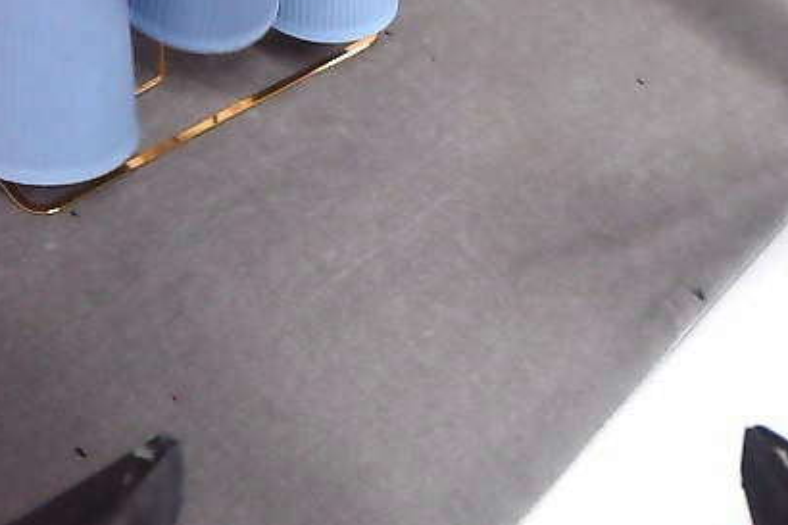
**find the forward offset of the blue cup at (37, 54) from the fingertips along the tool axis**
240 millimetres

**The gripper should point straight at the blue cup at (37, 54). How far must it move in each in-plane direction?**
166 millimetres to the left and 22 millimetres up

